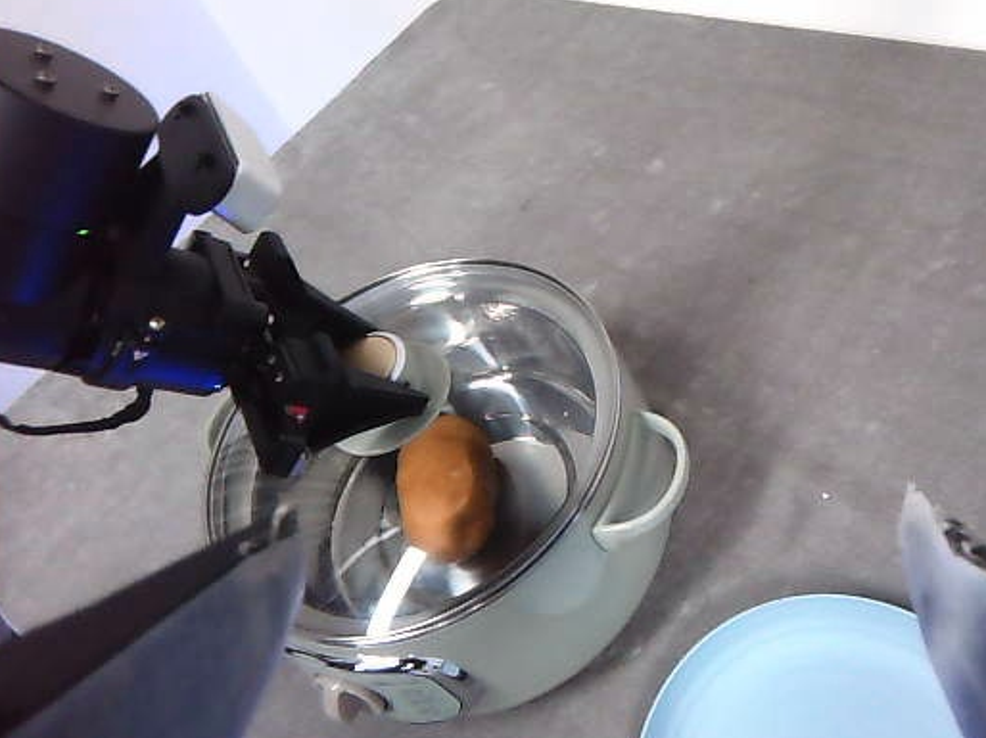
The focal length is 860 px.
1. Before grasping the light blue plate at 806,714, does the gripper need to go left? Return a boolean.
False
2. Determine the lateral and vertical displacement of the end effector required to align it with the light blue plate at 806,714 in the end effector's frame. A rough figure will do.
Right 10 cm, then down 27 cm.
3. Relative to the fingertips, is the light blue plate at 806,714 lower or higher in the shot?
Lower.
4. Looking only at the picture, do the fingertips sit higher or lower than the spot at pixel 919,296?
Lower.
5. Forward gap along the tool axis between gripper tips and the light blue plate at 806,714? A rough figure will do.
24 cm.
